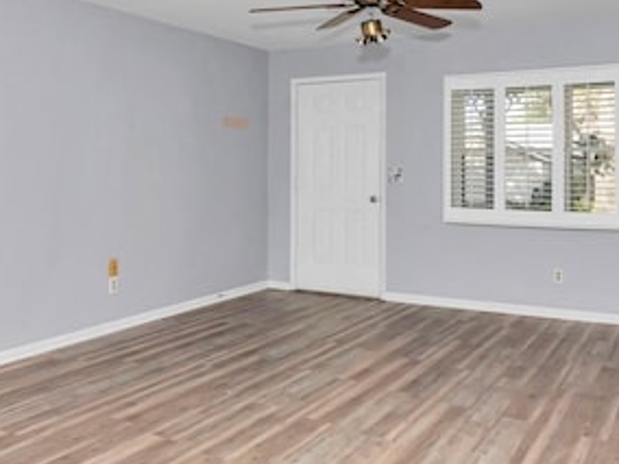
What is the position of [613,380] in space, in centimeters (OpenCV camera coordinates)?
(179, 86, 406)

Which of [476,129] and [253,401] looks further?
[476,129]

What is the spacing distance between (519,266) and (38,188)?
380 cm

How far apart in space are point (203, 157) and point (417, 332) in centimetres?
241

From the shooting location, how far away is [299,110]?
6.75 meters

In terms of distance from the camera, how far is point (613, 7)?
4.88m

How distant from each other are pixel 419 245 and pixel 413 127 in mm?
1076

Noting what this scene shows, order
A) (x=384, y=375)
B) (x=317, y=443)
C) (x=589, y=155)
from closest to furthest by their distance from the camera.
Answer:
(x=317, y=443), (x=384, y=375), (x=589, y=155)

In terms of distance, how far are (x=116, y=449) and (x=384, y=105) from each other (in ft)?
13.3

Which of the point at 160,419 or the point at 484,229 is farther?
the point at 484,229

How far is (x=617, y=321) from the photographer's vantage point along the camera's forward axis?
17.5ft

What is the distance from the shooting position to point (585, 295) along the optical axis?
547 cm

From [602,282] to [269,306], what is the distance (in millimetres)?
2813

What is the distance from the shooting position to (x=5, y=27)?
4340 millimetres

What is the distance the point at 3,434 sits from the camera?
3.40m

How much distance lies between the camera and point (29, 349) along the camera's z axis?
4.70 meters

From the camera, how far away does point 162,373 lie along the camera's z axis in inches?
169

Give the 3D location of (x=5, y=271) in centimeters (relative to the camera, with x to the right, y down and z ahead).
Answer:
(-194, 23, 451)

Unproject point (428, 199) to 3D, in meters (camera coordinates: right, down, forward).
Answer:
(1.09, -0.31, 6.14)

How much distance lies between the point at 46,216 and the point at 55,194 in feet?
0.53

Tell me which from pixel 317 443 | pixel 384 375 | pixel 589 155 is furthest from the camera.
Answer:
pixel 589 155

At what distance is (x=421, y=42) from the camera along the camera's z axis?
5965 millimetres
